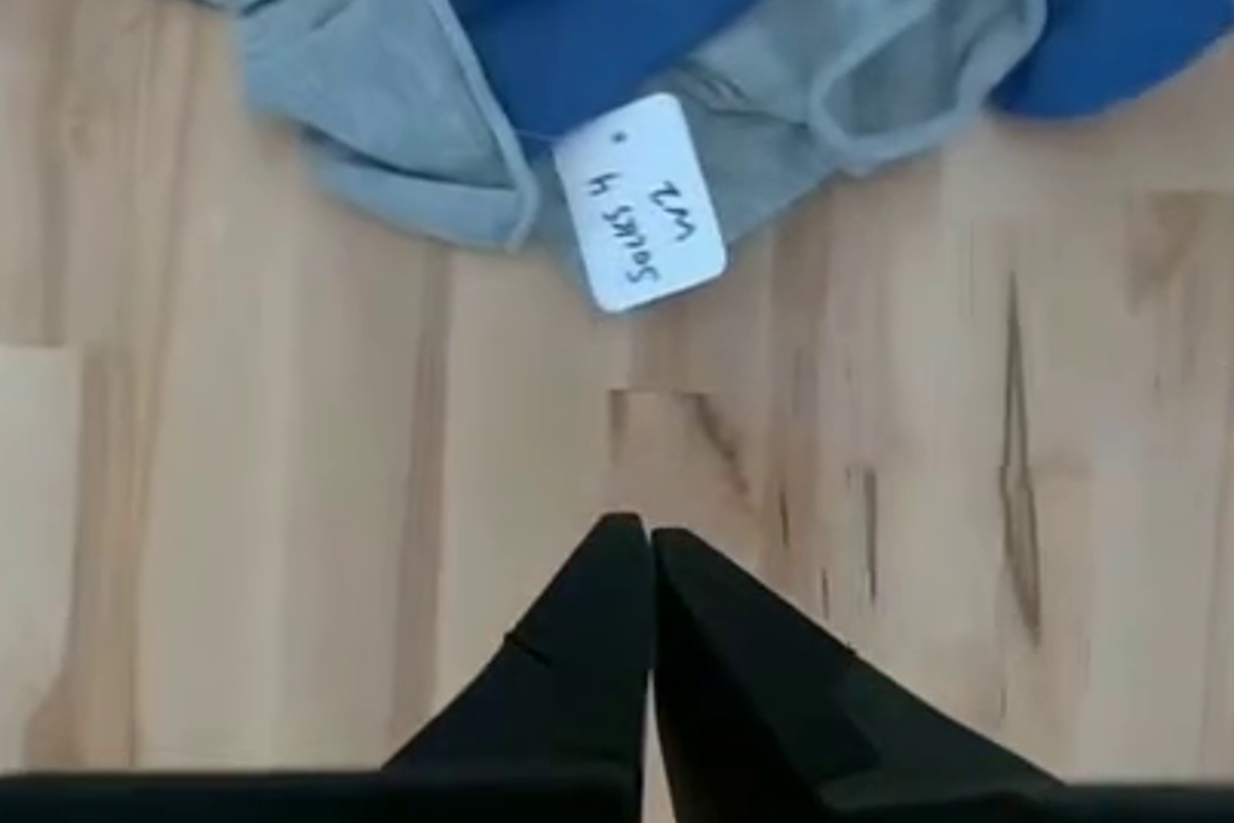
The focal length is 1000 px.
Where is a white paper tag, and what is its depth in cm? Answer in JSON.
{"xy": [624, 158], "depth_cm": 25.8}
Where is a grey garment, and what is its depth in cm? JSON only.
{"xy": [848, 75], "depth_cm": 24.9}
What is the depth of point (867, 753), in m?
0.060
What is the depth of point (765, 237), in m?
0.273
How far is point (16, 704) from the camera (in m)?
0.284
